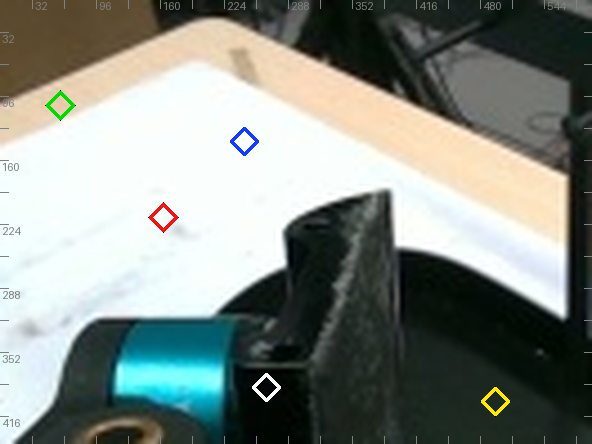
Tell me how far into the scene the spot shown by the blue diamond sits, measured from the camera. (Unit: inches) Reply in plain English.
The scene depth at the spot shown by the blue diamond is 25.8 inches.

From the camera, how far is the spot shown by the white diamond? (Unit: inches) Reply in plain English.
Looking through the camera, the spot shown by the white diamond is about 3.1 inches away.

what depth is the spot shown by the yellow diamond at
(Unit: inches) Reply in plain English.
The camera is separated from the spot shown by the yellow diamond by 17.1 inches.

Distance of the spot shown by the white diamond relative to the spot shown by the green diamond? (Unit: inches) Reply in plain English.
A string stretched from the spot shown by the green diamond to the spot shown by the white diamond would measure 27.7 inches.

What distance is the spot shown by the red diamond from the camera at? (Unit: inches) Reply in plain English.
The spot shown by the red diamond lies at roughly 23.6 inches from the camera.

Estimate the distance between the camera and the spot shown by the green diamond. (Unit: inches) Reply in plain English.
Measured from the camera, the spot shown by the green diamond is 29.8 inches away.

